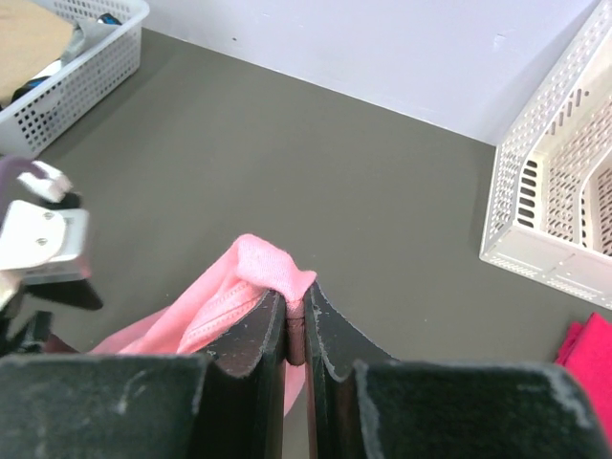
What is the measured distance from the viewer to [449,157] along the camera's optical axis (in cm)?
63.6

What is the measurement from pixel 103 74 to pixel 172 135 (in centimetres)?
14.1

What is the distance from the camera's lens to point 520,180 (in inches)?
19.69

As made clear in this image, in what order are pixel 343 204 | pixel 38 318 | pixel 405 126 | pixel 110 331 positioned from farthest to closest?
pixel 405 126 > pixel 343 204 > pixel 110 331 > pixel 38 318

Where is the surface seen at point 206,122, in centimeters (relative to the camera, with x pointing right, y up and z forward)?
(-16.5, 18.2, 61.9)

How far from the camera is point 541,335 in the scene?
0.472 meters

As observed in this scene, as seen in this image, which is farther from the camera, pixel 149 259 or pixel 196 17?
pixel 196 17

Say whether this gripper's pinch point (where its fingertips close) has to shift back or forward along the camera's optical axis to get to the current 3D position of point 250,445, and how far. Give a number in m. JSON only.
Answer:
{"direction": "back", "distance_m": 0.099}

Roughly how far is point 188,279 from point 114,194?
0.578ft

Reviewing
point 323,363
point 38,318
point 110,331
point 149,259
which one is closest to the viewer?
point 323,363

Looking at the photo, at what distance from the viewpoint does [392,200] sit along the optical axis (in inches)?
22.43

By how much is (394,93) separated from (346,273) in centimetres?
36.1

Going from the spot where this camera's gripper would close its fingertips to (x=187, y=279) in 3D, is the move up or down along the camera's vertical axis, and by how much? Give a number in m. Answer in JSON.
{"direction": "down", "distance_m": 0.038}

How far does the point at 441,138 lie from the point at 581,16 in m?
0.242

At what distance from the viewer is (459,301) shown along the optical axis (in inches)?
19.16

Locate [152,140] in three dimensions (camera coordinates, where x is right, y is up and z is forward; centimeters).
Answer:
(-24.1, 14.6, 58.7)

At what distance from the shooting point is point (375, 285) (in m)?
0.487

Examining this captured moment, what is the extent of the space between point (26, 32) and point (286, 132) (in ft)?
1.466

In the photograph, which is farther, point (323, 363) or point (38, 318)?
point (38, 318)

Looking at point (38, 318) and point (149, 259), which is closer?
point (38, 318)

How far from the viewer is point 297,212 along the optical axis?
1.766ft

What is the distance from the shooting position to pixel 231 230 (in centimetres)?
51.0

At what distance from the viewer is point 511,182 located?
20.94 inches

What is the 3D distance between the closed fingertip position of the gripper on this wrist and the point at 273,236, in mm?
365

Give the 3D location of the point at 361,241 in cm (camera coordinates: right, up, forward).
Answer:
(7.8, -1.2, 52.3)

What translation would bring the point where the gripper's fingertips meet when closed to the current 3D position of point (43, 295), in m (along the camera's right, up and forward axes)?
(-0.239, -0.038, 0.193)

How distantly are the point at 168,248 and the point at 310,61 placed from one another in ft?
1.393
